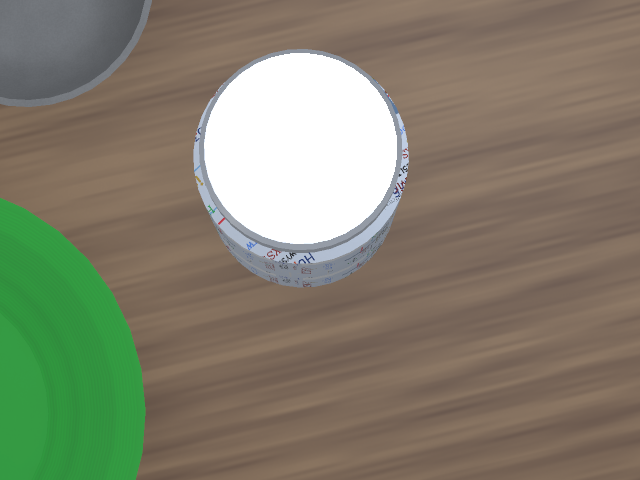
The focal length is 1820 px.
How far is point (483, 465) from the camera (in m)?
0.776
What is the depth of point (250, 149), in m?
0.656
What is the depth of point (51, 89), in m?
0.774
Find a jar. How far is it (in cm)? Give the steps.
Pixel: (301, 166)
Edges: (196, 132), (399, 200)
Size in the image = √((399 - 196)² + (200 - 132)²) = 214 px
Real size ≈ 7.9 cm
Distance from the camera = focal length × real size / size in the image = 1820 × 7.9 / 214 = 67.2 cm
